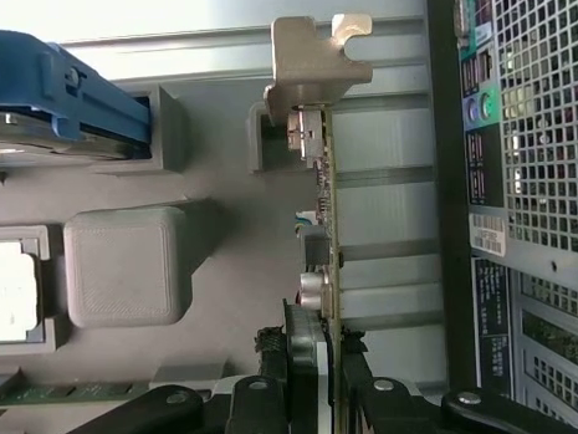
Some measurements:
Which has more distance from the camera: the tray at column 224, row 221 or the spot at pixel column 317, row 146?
Ranking the spot at pixel column 317, row 146 and the tray at column 224, row 221 by depth, the farther comes out as the tray at column 224, row 221.
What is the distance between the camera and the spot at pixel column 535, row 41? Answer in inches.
The spot at pixel column 535, row 41 appears at a camera distance of 7.1 in.
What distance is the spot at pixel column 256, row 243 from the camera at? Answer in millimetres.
The spot at pixel column 256, row 243 appears at a camera distance of 261 mm.
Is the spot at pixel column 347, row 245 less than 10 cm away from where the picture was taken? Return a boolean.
False
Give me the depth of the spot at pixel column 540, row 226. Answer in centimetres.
Measured from the camera, the spot at pixel column 540, row 226 is 18.5 cm away.
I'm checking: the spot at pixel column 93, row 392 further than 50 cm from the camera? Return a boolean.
False
